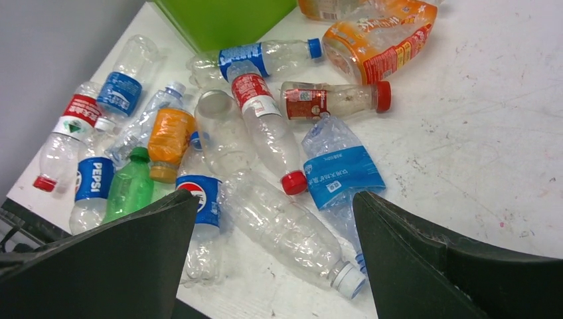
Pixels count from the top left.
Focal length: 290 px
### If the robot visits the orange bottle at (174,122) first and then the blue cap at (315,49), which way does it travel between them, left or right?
Right.

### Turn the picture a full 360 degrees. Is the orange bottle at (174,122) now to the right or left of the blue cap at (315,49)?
Left.

